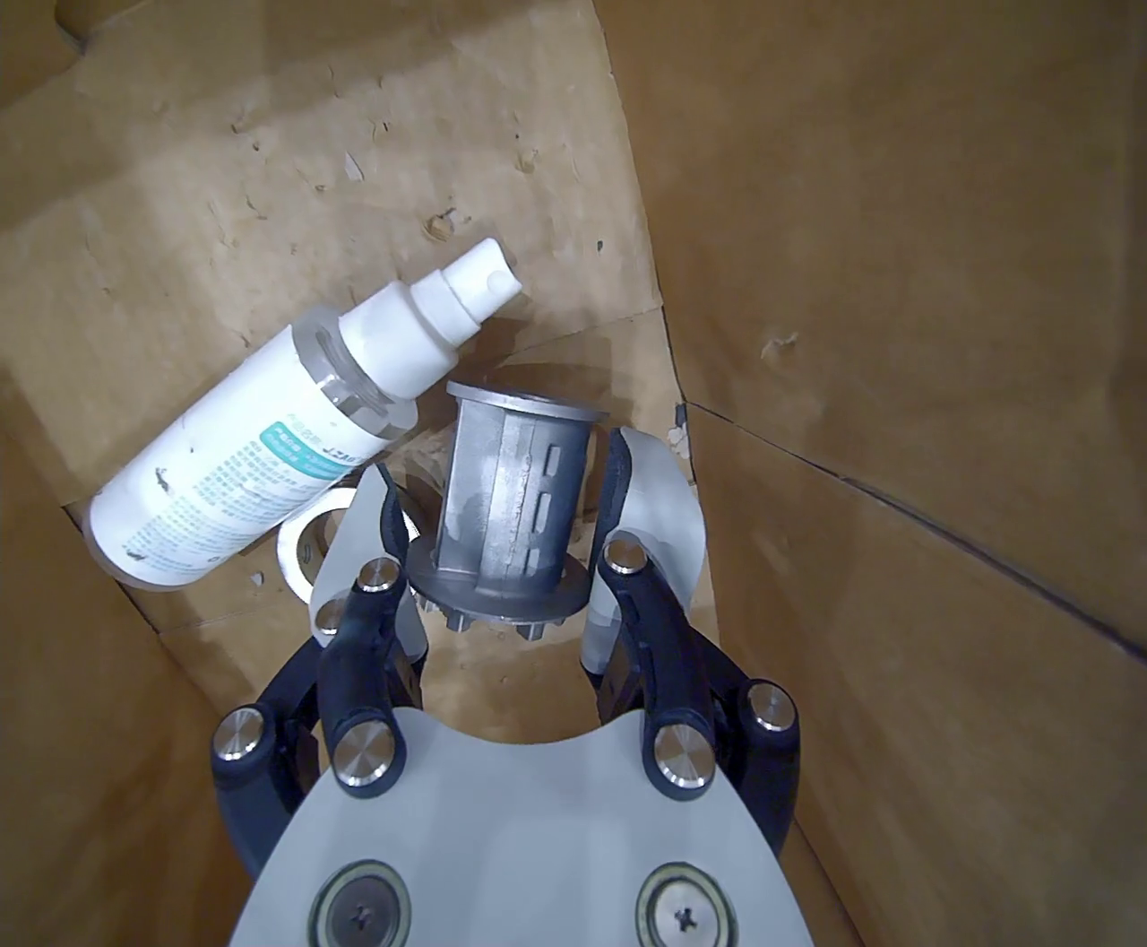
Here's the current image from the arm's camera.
Prompt: Teleop here, how wide is the smooth white plastic spray bottle so I can set the jaws? Measure in inches. Just the number.
Response: 1.4

